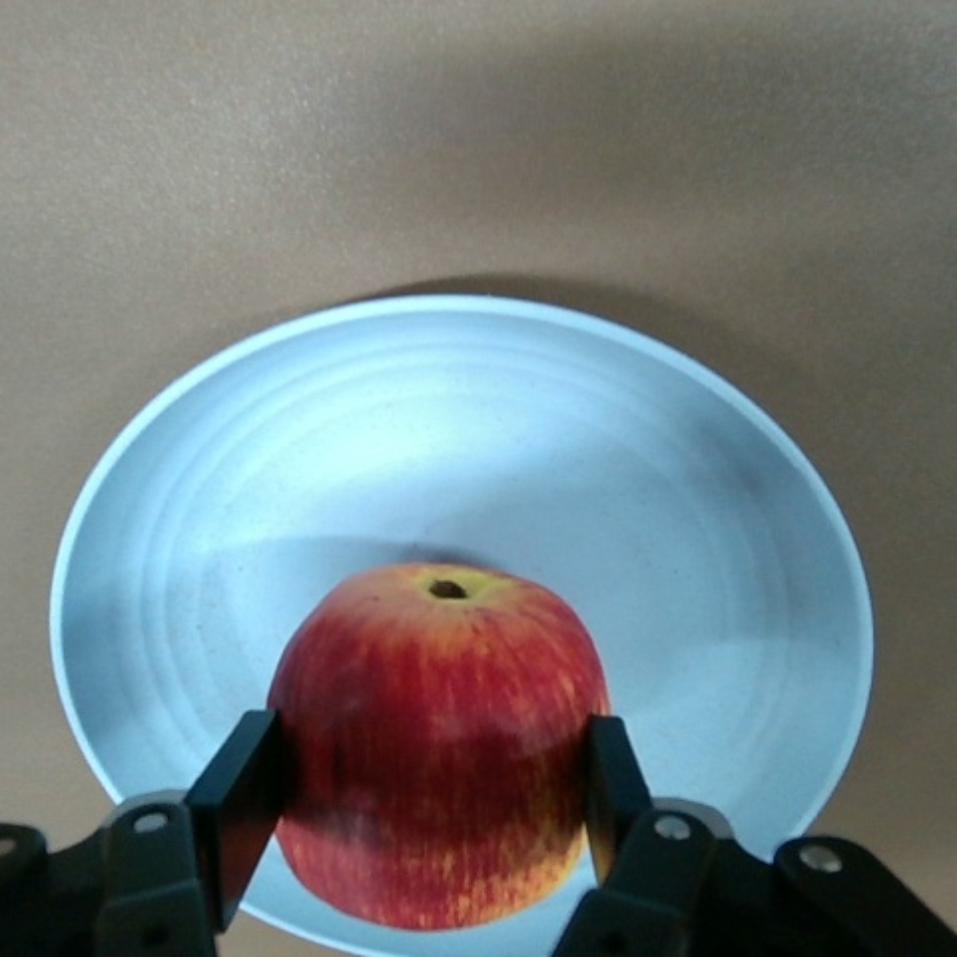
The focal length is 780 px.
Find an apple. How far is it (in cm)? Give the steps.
Location: (437, 688)
Opposite edges: (279, 717), (582, 775)
Size in pixels = √((582 − 279)² + (775 − 717)²) = 309 px
Physical size ≈ 5.6 cm
Distance from the camera = focal length × physical size ÷ size in pixels = 780 × 5.6 ÷ 309 = 14.1 cm
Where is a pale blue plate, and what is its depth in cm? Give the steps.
Location: (543, 443)
Opposite edges: (67, 529), (866, 596)
Size in pixels = √((866 − 67)² + (596 − 529)²) = 802 px
Physical size ≈ 18.3 cm
Distance from the camera = focal length × physical size ÷ size in pixels = 780 × 18.3 ÷ 802 = 17.8 cm
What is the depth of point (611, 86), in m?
0.158
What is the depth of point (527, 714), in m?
0.135
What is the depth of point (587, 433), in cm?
17.7
